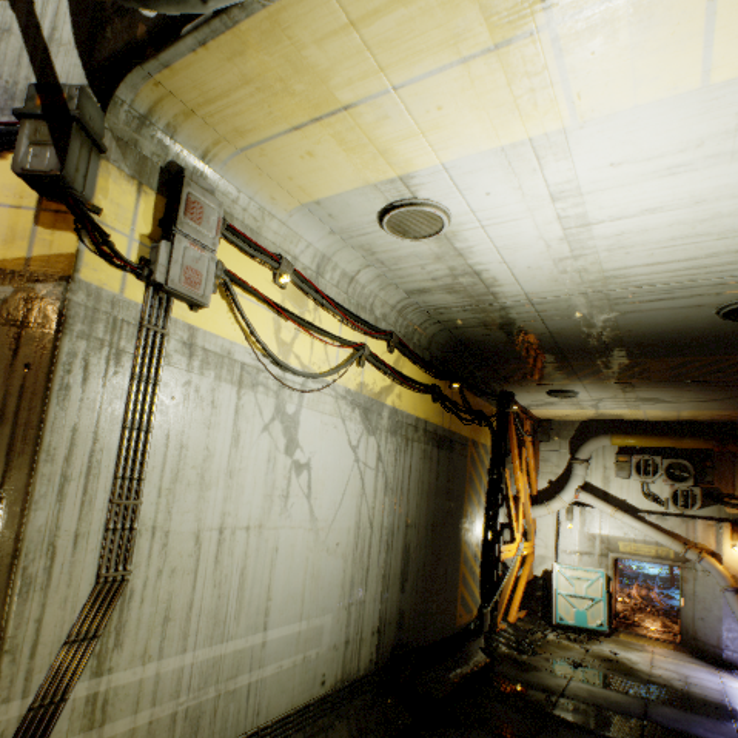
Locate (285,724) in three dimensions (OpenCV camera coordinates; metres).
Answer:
(-1.07, 4.56, 5.86)

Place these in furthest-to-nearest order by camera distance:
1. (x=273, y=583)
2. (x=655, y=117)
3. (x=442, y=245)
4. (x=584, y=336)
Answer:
(x=584, y=336) > (x=442, y=245) > (x=273, y=583) > (x=655, y=117)

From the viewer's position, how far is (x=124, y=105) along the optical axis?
4.35m

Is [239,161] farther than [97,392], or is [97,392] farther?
[239,161]

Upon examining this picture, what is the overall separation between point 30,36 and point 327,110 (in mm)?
2716

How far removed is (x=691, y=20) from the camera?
11.9 ft

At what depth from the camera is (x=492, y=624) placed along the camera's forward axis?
13.5 m

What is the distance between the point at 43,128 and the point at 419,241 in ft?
13.6

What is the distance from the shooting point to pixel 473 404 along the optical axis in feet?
41.2

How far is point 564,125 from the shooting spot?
4582 millimetres

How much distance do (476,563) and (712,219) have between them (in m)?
9.45

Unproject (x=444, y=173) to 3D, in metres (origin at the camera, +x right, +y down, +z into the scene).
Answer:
(0.74, -1.96, 5.30)

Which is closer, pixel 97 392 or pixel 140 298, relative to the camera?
pixel 97 392

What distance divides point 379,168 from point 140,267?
8.50 ft

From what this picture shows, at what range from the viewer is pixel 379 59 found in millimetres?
4008

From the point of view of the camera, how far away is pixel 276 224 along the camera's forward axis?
611 centimetres

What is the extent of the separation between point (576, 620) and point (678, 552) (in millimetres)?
3756

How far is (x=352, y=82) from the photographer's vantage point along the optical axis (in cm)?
423

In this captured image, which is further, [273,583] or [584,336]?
[584,336]

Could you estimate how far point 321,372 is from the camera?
692 centimetres

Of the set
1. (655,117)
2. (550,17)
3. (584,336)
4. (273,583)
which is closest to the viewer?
(550,17)

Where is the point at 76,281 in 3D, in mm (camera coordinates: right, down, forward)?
(-2427, -718, 3947)

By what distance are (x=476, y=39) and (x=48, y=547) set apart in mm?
4980
